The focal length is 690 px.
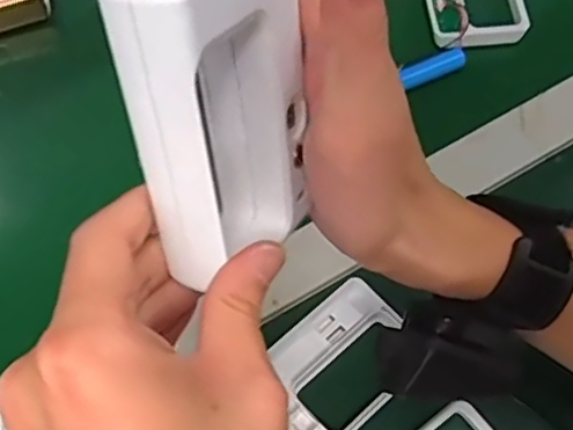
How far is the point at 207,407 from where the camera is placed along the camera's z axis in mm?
177

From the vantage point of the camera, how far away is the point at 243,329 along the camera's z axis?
20.1cm

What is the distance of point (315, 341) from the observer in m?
0.390

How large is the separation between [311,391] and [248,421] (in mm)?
203

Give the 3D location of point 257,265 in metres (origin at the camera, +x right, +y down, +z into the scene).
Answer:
(-0.009, 0.016, 0.212)

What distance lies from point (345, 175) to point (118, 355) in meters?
0.089

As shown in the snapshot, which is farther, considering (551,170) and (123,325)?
(551,170)

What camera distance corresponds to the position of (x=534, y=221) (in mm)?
267

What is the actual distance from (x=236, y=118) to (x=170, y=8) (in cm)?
6.1

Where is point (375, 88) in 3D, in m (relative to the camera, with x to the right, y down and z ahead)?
(0.026, -0.035, 0.206)

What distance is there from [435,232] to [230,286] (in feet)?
0.261

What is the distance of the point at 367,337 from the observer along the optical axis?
0.381 metres

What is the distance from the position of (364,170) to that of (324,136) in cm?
1.6

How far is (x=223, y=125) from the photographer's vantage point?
23.6 cm

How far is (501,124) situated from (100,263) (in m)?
0.353

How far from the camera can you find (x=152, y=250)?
223 mm

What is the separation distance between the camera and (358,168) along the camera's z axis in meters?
0.214

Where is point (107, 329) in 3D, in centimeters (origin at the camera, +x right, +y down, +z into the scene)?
(-4.3, 2.8, 16.6)

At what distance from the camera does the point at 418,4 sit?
1.722 feet
